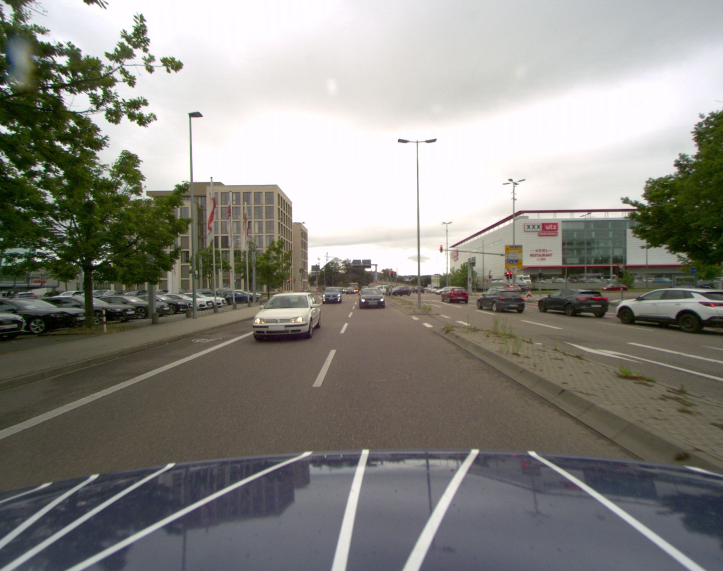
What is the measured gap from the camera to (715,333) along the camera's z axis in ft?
39.9

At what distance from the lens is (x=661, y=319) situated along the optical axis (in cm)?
1224

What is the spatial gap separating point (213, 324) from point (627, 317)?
60.7 ft

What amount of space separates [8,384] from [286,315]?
574 centimetres

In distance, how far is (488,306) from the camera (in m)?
20.3

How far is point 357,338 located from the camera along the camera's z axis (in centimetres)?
1046

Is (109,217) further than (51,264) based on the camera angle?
No

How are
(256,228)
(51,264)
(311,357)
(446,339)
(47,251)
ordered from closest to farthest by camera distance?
(311,357)
(446,339)
(47,251)
(51,264)
(256,228)

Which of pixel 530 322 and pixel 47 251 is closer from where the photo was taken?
pixel 47 251

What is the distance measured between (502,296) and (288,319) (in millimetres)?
14095

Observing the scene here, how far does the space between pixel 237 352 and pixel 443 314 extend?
1231 centimetres

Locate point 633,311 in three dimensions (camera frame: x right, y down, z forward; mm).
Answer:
(11489, 1110, 13491)

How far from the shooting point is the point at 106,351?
8906mm

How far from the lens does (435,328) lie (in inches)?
477

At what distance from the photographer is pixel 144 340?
10.5 m

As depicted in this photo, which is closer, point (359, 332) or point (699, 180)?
point (359, 332)

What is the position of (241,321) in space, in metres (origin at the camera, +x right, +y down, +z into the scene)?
(-5.97, 1.81, 16.20)

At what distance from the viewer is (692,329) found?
11.1m

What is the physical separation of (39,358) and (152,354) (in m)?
2.30

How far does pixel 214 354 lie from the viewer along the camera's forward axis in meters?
8.73

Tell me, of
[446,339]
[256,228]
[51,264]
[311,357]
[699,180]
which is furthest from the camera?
[256,228]

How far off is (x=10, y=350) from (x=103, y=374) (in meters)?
5.13

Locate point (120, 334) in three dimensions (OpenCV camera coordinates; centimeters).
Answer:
(-860, 174, 1171)
